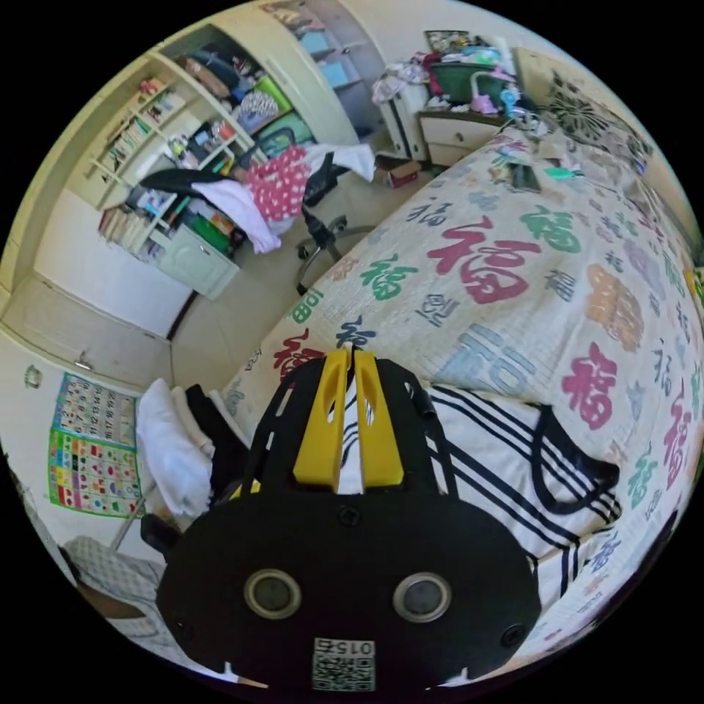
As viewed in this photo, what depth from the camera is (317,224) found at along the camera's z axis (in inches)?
34.97

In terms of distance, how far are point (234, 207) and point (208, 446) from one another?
0.696 meters

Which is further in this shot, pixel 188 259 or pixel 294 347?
pixel 188 259

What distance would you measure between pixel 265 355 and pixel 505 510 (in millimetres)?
550

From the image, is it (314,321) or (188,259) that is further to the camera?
(188,259)

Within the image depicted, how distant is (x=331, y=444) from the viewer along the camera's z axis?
6.9 cm

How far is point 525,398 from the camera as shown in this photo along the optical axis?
0.232 m

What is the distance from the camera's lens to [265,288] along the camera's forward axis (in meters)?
1.383

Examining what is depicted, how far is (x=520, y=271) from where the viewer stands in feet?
0.930

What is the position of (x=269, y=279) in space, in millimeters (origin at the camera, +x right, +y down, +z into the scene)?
(-589, -573, 1399)

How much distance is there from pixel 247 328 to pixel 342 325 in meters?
1.159

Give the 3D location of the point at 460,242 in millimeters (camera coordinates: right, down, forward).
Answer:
(233, -241, 357)

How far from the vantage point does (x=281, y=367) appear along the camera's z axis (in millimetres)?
431

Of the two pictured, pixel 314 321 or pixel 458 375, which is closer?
pixel 458 375

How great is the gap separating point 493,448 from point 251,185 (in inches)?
39.66

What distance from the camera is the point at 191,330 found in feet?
5.748

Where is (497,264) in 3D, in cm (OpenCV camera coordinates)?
(28.2, -17.6, 30.9)

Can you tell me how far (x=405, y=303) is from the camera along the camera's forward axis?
1.187 feet

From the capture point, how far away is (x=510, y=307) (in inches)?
10.83

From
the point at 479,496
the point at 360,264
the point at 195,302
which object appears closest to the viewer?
the point at 479,496

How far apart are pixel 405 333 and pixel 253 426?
37.0cm

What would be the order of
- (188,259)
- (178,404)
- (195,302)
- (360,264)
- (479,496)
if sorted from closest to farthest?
(479,496), (178,404), (360,264), (188,259), (195,302)

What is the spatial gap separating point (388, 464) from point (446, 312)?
32.2cm
